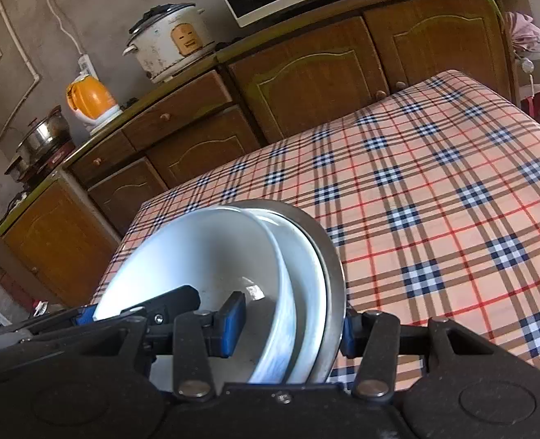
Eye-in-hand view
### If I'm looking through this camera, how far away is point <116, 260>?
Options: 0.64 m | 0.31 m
0.64 m

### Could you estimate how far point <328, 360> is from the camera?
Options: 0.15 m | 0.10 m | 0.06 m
0.10 m

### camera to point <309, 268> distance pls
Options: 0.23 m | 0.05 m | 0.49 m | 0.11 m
0.11 m

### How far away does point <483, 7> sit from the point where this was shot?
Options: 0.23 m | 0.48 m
0.48 m

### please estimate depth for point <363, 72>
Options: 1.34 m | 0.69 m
0.69 m

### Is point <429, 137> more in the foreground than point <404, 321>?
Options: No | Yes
No

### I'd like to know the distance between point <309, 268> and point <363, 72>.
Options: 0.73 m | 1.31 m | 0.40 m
0.73 m

